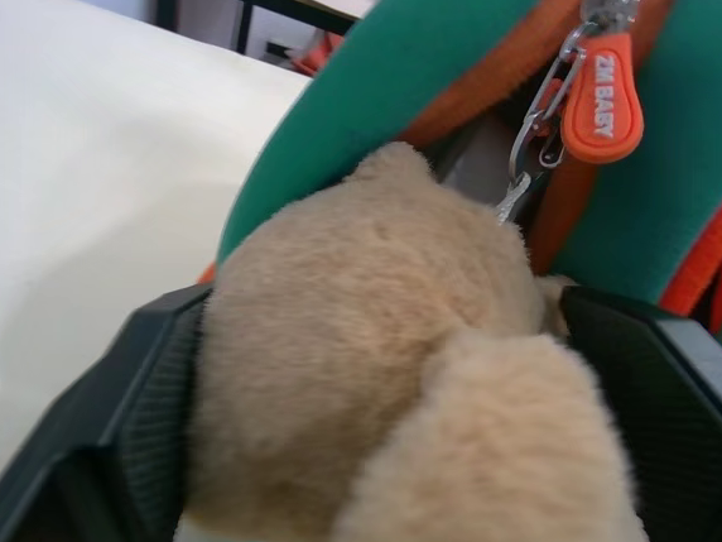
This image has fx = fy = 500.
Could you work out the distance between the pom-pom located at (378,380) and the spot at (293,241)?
Approx. 2.6 centimetres

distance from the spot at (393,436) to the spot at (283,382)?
Approx. 1.7 centimetres

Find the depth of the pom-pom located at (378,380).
Approx. 6.6 centimetres

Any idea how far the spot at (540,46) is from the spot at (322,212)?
Approx. 4.8 centimetres

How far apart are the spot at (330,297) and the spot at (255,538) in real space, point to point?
Approx. 3.5 centimetres

